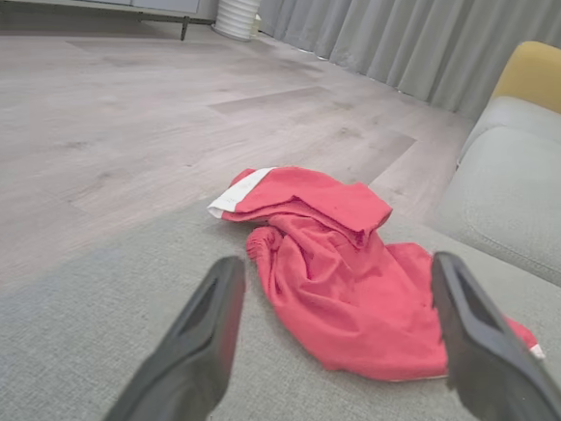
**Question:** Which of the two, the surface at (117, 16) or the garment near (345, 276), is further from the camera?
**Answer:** The surface at (117, 16) is the more distant one.

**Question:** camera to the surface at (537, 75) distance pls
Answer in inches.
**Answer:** Its depth is about 103.1 in.

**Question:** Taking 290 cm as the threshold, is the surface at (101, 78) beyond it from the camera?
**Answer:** no

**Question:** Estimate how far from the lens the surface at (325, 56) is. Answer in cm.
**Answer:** Its depth is about 401.1 cm.

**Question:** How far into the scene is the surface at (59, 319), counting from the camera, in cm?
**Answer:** 28.9 cm, roughly.

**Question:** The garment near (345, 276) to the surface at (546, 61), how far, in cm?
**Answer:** Roughly 283.7 cm in a straight line.

